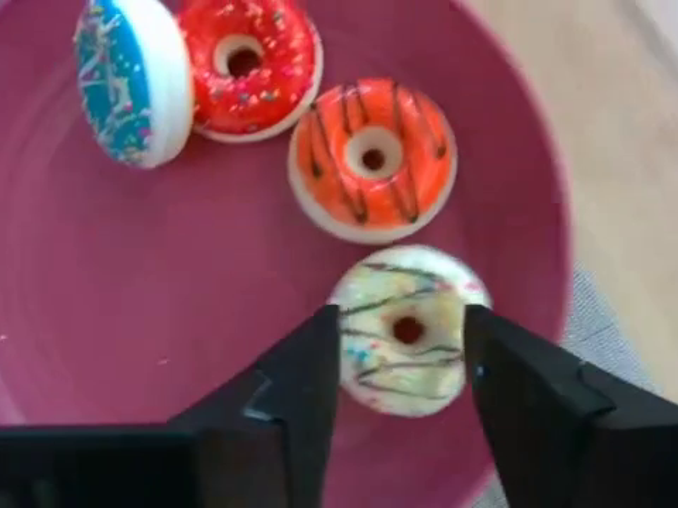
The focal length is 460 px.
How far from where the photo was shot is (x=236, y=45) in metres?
0.135

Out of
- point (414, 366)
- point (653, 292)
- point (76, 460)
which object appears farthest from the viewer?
point (653, 292)

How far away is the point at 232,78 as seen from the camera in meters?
0.134

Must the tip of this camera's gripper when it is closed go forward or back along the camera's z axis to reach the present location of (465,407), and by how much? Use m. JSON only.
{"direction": "forward", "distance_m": 0.023}

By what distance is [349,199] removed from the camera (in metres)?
0.126

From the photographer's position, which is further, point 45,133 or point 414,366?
point 45,133

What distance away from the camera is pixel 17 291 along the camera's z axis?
152 mm

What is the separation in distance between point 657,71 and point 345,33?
0.106m

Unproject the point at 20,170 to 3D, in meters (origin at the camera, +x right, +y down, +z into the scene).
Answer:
(-0.102, -0.027, 0.152)

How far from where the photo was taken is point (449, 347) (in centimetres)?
12.1

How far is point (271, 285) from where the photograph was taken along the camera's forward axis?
0.147 m

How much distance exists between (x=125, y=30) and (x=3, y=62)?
0.062 metres

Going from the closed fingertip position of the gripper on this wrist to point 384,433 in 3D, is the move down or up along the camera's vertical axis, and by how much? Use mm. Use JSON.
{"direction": "down", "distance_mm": 37}

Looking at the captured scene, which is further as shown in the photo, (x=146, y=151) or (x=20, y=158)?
(x=20, y=158)

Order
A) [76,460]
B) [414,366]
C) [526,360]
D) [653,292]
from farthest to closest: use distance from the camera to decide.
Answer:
[653,292], [414,366], [526,360], [76,460]

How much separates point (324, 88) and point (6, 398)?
13.8 centimetres

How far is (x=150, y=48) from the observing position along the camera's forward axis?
4.50 inches

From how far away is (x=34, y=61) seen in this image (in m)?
0.148

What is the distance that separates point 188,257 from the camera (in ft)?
0.490

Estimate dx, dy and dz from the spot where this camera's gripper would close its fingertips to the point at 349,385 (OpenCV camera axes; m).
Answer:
(-0.014, 0.018, 0.016)

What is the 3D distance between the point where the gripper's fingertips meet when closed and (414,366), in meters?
0.018

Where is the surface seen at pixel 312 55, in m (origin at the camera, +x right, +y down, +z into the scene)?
(-0.007, -0.057, 0.131)

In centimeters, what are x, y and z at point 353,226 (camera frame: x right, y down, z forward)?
(0.4, -0.8, 12.7)

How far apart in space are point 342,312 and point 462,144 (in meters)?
0.062

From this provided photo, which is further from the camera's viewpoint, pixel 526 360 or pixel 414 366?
pixel 414 366

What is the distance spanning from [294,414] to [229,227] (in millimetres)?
94

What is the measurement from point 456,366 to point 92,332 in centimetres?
11.4
